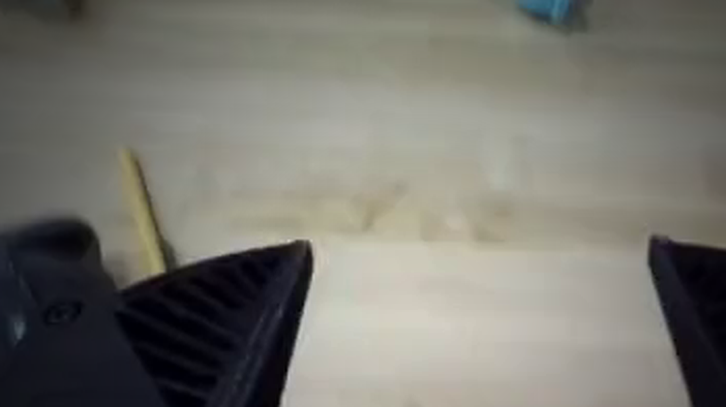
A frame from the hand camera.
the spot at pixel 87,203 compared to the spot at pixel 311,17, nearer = the spot at pixel 87,203
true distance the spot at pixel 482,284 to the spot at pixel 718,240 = 15.0 cm
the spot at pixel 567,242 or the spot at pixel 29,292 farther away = the spot at pixel 567,242
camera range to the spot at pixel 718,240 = 44.4 cm
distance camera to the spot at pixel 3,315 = 39.4 cm
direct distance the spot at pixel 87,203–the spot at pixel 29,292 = 12.4 cm
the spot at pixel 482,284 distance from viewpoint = 44.8 cm
